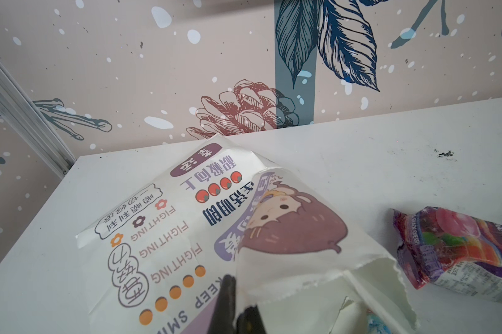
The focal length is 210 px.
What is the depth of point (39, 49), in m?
0.394
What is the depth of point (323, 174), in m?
0.377
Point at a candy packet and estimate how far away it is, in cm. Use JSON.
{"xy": [460, 252], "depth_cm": 19.1}
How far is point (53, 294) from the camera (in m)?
0.294
